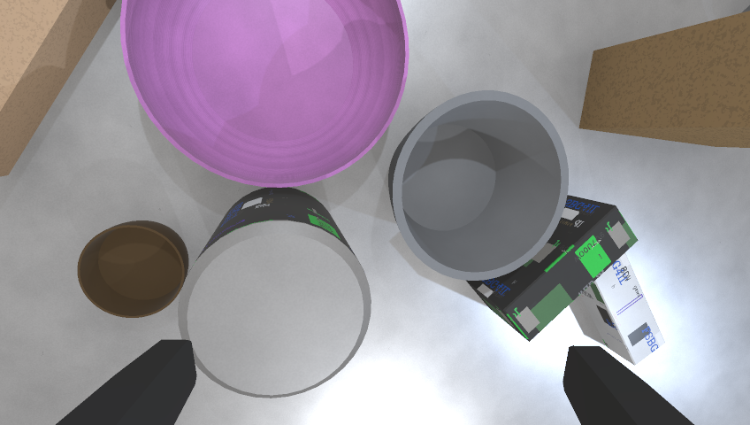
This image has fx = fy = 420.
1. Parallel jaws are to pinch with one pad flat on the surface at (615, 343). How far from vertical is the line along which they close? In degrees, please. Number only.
90
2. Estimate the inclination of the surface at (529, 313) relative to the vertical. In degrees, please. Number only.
90
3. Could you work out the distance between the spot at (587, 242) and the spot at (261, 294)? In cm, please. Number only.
20
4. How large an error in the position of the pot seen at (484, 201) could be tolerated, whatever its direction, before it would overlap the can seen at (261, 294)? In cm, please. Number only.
3
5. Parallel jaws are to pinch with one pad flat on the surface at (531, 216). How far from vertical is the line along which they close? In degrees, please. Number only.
79
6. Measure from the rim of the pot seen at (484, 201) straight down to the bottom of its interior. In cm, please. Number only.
5
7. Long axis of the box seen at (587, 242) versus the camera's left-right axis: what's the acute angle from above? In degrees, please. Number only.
40
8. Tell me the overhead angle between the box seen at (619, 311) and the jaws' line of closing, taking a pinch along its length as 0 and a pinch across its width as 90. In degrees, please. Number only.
58
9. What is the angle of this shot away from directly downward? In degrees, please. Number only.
17
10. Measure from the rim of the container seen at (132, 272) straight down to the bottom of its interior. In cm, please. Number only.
2
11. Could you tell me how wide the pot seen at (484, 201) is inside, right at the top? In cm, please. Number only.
9
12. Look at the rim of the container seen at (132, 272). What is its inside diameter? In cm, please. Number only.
5
